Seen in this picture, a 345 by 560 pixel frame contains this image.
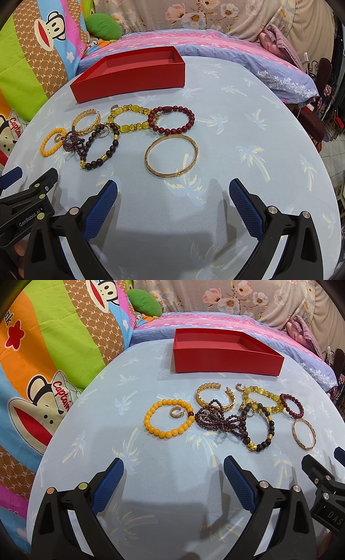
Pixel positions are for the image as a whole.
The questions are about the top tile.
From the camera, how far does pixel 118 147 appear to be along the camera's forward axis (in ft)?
0.55

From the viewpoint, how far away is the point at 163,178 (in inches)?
5.41

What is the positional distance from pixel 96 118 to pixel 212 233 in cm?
22.2

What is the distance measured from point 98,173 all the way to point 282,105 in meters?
0.35

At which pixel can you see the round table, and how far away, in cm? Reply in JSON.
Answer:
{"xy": [251, 117], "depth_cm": 19.7}

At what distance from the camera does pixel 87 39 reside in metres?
0.57

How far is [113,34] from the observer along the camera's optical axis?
2.462ft

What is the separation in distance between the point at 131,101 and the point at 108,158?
120 mm

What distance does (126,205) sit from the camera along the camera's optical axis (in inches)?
4.67

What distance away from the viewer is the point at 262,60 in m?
0.44

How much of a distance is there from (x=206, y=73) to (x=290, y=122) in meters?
0.23

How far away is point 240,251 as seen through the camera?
0.08 meters

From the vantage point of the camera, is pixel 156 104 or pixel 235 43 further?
pixel 235 43

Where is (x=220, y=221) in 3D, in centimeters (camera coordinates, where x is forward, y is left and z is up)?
(10.4, -4.3, -7.3)

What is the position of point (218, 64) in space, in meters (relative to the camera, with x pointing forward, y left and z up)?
(0.380, -0.145, 0.242)

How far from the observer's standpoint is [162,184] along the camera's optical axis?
13.3 cm

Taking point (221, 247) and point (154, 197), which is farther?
point (154, 197)

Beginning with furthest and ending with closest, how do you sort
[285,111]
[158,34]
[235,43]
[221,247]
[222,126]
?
[158,34]
[235,43]
[285,111]
[222,126]
[221,247]

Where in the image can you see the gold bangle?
(171, 157)
